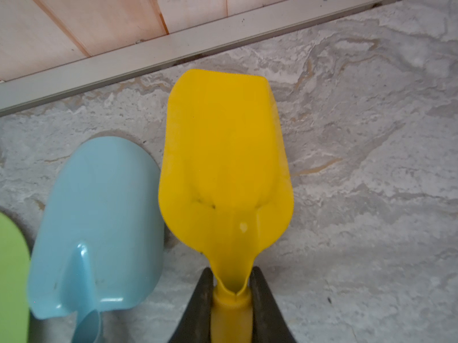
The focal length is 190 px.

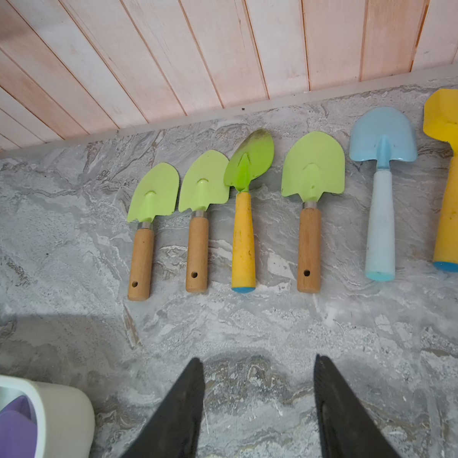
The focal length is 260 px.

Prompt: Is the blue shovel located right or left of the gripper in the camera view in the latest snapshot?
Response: right

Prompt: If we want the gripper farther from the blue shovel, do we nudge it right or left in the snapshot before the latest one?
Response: right

